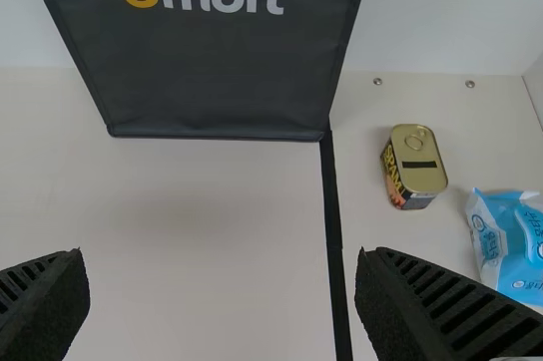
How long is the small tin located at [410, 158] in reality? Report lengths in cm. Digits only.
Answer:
10.9
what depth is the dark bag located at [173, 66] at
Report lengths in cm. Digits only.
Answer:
43.8
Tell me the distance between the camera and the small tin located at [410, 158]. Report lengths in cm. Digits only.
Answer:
47.4
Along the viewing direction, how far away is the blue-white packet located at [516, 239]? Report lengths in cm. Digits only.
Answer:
41.5
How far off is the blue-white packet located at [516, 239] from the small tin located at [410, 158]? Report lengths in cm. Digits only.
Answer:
14.6
